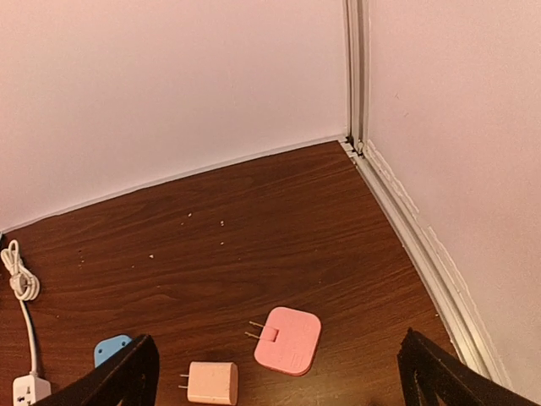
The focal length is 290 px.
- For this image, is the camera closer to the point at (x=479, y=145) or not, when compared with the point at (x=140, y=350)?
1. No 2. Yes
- 1. No
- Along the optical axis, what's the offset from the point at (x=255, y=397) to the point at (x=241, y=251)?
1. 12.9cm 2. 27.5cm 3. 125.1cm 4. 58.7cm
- 1. 12.9cm
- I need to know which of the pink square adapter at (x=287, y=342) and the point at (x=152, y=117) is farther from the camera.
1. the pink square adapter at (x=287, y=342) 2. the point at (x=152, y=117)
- 2. the point at (x=152, y=117)
